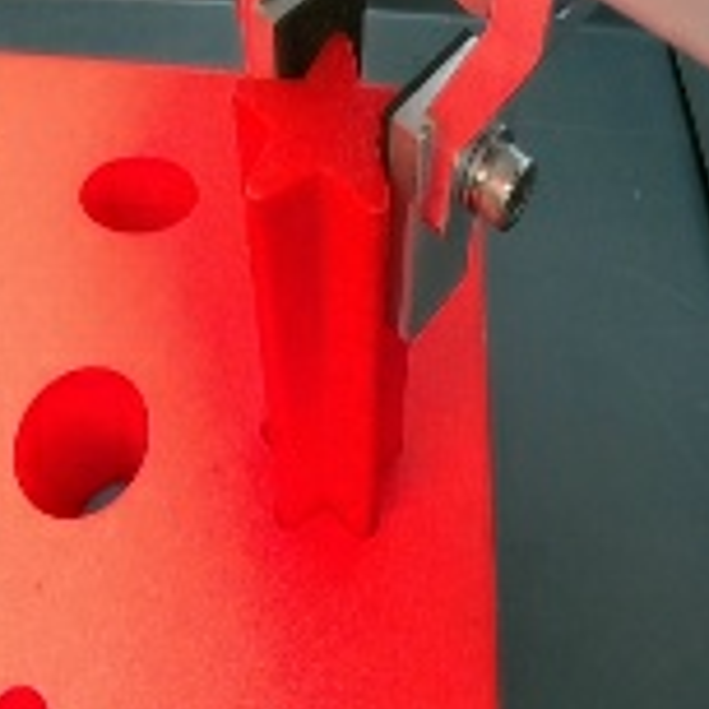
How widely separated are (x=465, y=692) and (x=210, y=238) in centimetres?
12.5

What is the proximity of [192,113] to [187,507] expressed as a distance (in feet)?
0.37

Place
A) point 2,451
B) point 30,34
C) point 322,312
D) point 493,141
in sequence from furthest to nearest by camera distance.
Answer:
point 30,34 > point 2,451 > point 322,312 > point 493,141

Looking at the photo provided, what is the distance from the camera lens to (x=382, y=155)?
4.75 inches

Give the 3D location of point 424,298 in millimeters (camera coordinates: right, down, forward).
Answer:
(13, -8, 136)

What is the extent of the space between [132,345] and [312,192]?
0.326 feet

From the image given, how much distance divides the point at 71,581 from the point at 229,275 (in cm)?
8.1

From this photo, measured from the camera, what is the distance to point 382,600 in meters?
0.17

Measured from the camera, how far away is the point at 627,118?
1.107 ft

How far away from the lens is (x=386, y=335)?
0.470 ft

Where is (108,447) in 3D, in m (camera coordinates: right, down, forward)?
(-0.076, 0.021, 0.219)

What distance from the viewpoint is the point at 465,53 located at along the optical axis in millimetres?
113

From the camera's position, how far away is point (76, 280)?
21.3 centimetres

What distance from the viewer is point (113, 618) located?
0.551 ft

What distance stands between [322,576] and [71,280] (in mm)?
103

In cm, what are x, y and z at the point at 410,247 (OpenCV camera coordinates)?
(0.9, -1.4, 12.6)

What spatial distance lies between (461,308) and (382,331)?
81 millimetres

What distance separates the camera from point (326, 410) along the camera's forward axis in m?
0.16

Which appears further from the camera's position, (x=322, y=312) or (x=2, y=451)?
(x=2, y=451)

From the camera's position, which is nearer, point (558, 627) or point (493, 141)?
point (493, 141)

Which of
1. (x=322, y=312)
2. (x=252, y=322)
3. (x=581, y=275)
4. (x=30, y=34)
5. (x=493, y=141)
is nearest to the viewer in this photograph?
(x=493, y=141)

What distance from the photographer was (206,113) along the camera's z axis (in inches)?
9.78

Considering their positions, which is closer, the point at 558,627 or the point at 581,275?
the point at 558,627
